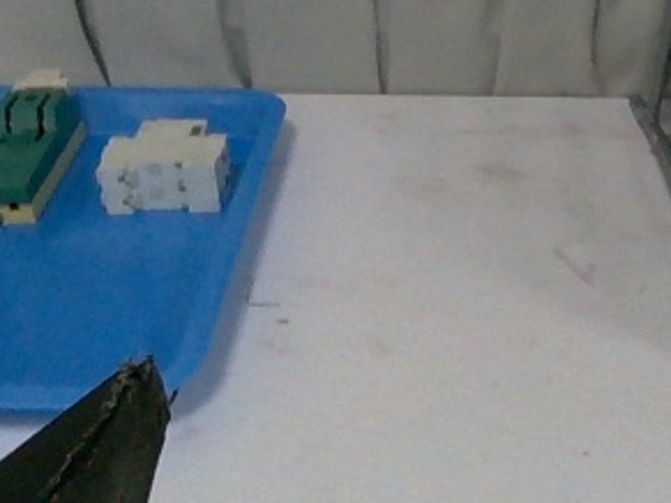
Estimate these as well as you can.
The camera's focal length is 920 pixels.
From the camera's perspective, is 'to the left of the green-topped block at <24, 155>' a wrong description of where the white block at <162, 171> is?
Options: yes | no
yes
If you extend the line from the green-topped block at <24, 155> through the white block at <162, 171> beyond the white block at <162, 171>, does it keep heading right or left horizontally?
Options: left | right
right
